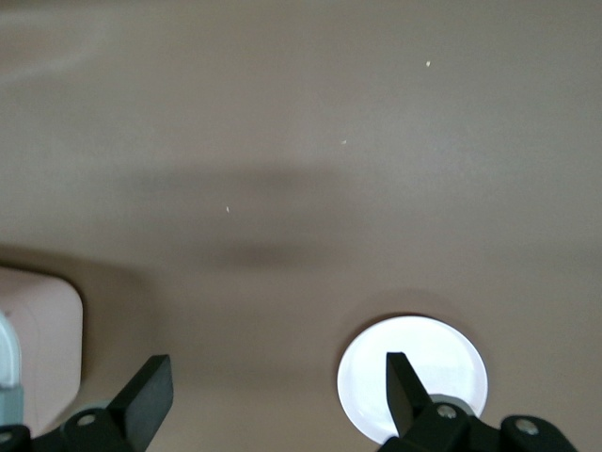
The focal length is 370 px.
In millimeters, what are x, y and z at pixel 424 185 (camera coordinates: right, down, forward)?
(146, -51, 436)

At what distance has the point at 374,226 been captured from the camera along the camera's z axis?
45.0 cm

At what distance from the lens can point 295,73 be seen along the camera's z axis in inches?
16.98

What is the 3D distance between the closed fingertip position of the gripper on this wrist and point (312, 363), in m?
0.347

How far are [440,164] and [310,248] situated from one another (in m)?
0.186

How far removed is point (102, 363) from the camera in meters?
0.521

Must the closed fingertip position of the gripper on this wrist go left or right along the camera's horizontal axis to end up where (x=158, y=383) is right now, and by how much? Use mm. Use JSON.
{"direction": "left", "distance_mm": 43}

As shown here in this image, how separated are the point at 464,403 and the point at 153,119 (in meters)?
0.536

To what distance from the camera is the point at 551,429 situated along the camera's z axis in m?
0.094

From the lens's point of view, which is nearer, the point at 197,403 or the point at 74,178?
the point at 74,178

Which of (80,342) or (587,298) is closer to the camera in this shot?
(587,298)

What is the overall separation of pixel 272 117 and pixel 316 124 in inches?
2.15

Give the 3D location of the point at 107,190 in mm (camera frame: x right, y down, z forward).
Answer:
(-259, -49, 479)

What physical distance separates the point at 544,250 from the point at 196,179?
1.431 ft

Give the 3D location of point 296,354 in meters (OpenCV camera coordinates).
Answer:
(-0.008, 0.170, 0.488)

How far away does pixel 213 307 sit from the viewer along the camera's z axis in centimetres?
49.0

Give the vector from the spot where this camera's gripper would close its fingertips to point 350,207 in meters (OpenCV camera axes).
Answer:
(0.069, -0.084, 0.286)

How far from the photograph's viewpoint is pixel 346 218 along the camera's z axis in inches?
17.81

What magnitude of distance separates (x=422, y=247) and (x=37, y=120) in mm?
524

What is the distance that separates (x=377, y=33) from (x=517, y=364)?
44.1 cm

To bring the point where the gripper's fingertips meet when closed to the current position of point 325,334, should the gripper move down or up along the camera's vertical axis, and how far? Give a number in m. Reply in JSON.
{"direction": "down", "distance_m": 0.082}

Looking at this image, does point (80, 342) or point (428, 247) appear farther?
point (80, 342)

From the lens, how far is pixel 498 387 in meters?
0.465

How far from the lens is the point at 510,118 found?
41.5cm

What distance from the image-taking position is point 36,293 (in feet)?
1.438
